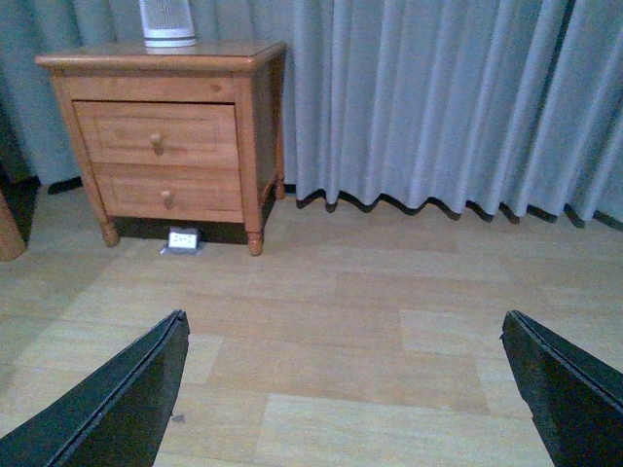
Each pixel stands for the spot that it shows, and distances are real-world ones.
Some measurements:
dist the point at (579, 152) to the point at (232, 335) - 1.048 m
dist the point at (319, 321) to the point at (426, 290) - 0.291 m
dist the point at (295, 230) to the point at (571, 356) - 1.134 m
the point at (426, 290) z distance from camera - 0.964 m
